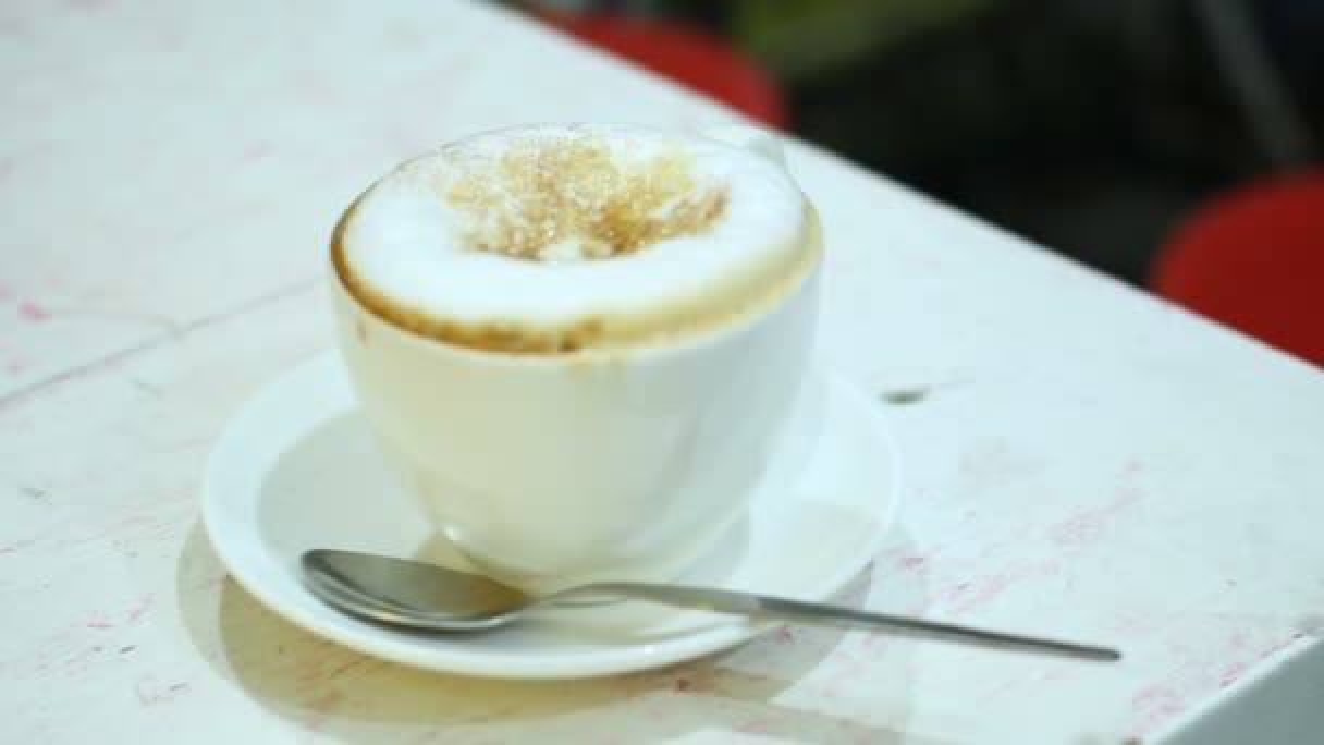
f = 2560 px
**Question:** To grasp the white coffee cup, what opening width is needed?
**Answer:** 0.086 metres.

**Question:** What is the maximum extent of the metal spoon?
**Answer:** 0.163 metres.

**Question:** Give me the longest visible dimension of the white saucer.
**Answer:** 0.143 metres.

**Question:** Along its longest axis, how long is the spoon handle near (x=841, y=617)?
**Answer:** 0.109 metres.

**Question:** Please tell me the depth of the cup rim as seen from the camera.
**Answer:** 0.475 metres.

